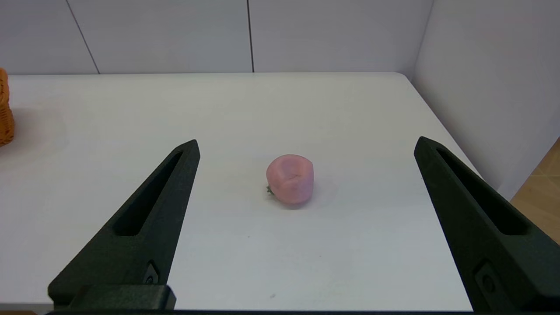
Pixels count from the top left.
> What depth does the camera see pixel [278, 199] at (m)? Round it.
Around 0.38 metres.
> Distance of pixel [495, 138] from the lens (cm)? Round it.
About 42 centimetres.
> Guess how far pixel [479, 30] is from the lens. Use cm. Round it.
It's roughly 45 centimetres from the lens.
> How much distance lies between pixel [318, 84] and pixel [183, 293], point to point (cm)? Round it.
About 51 centimetres apart.
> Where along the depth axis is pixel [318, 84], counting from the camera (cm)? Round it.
About 65 centimetres from the camera.
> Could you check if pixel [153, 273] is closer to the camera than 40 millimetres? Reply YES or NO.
NO
